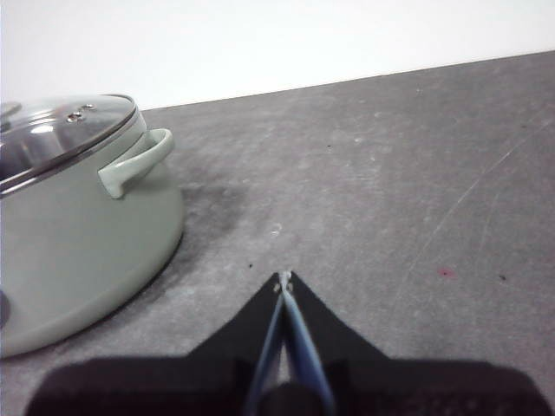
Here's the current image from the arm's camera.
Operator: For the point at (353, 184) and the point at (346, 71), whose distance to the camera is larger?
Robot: point at (346, 71)
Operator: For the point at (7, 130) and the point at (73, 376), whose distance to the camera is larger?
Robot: point at (7, 130)
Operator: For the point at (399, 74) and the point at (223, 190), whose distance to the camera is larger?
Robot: point at (399, 74)
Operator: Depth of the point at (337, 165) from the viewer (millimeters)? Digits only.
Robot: 470
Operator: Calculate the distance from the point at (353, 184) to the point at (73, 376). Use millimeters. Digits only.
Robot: 389
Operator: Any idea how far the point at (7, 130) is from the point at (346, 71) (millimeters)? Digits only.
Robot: 579
